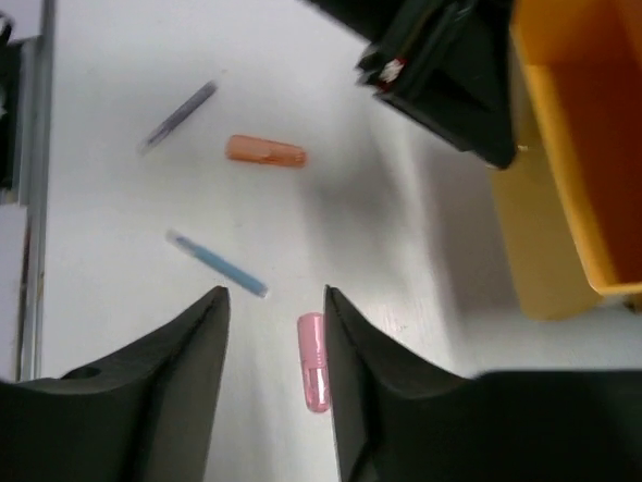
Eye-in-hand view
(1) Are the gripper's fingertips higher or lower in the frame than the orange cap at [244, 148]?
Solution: lower
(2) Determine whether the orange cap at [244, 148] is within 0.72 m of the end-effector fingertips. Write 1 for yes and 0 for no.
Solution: 1
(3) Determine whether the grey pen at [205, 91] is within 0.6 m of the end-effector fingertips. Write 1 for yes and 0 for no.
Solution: 1
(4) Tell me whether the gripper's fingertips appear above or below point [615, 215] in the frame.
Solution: below
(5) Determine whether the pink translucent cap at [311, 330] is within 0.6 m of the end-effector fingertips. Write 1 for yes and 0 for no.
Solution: 1
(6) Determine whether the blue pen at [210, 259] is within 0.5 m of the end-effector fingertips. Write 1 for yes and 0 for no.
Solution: 1
